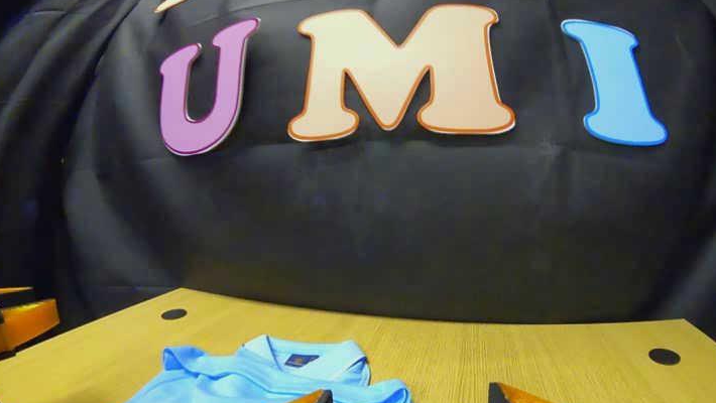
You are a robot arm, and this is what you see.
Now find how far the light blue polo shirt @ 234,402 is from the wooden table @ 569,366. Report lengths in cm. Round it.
42
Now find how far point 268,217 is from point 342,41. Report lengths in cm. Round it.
38
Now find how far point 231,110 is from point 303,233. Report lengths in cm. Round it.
29
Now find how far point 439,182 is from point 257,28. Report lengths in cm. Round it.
51
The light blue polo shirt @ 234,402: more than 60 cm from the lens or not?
No
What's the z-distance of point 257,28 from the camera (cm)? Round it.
55
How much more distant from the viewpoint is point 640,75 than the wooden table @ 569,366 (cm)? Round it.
8
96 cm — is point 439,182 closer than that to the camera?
Yes
